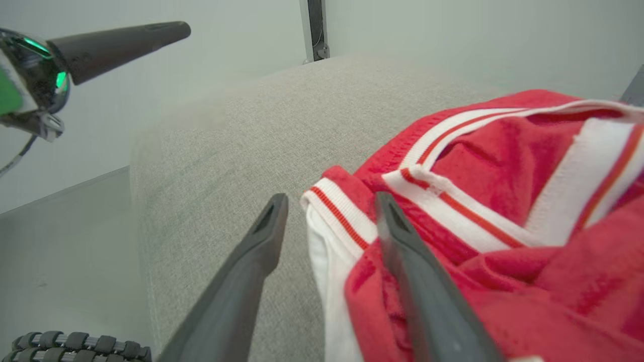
From the camera, how far is the point at (139, 231)? Reply in plain English. Somewhere near 9.2 in.
Which is nearest the camera out of the point at (525, 122) and the point at (49, 90)? Reply in plain English. The closer one is the point at (525, 122).
Of the point at (50, 72) and the point at (538, 120), is the latter farther from the camera? Reply YES or NO. NO
Along the viewing direction, how far away is the point at (214, 220)? Reply in plain English. That's 8.4 in.
What's the z-distance of the point at (489, 209) from the camera? Reply in plain English. It's roughly 3.8 in from the lens.
The point at (489, 209) to the point at (50, 72), how far? Reply in plain English. I get 9.3 in.
Between the point at (538, 120) and the point at (139, 231), how far is it? Reply in plain English. I'd say 12.2 in.
Straight-line distance, the point at (214, 220) to the point at (525, 122)? Reply in plain English. Somewhere around 8.6 in.
